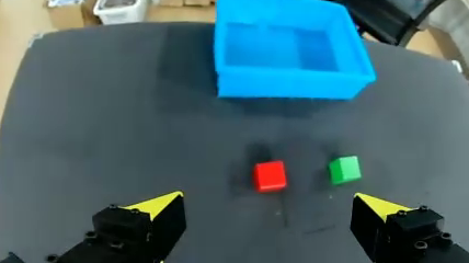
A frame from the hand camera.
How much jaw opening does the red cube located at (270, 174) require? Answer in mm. 37
